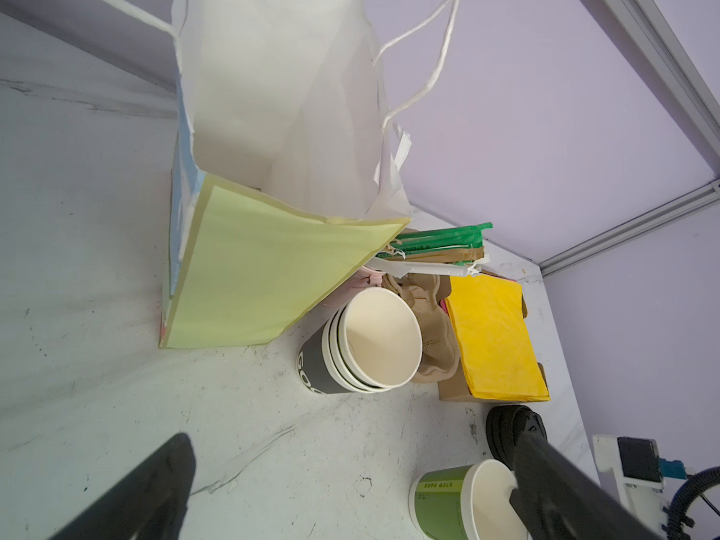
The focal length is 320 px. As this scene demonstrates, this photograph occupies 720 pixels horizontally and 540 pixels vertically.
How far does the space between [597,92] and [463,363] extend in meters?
0.42

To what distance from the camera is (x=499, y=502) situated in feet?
1.17

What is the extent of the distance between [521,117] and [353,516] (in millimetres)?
571

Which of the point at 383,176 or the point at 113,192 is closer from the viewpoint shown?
the point at 383,176

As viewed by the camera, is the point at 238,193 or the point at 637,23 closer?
the point at 238,193

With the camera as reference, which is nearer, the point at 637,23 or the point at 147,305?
the point at 147,305

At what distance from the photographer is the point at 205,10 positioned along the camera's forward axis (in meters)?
0.25

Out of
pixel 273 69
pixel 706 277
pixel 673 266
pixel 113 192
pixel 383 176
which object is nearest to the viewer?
pixel 383 176

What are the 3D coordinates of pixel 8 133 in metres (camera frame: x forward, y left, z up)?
(0.323, 0.354, 0.129)

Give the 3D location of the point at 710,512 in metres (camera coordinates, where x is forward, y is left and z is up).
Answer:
(0.560, -0.606, -0.393)

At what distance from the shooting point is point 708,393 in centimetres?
59.3

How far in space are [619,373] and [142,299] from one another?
2.942 feet

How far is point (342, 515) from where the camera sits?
1.163 feet

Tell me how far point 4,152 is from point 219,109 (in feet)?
0.69

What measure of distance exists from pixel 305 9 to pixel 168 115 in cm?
26.7

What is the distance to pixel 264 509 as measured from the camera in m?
0.32

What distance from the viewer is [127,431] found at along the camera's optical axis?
28.6cm

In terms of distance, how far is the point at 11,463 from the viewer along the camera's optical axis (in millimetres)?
243

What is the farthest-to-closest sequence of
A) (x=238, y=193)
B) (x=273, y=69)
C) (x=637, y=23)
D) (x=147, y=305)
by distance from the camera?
(x=637, y=23)
(x=147, y=305)
(x=273, y=69)
(x=238, y=193)

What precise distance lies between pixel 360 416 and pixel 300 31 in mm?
394

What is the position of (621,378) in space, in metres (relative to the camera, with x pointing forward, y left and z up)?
(0.703, -0.568, -0.221)

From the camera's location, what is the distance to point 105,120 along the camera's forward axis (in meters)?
0.38

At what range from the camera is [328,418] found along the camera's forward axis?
38.8 cm
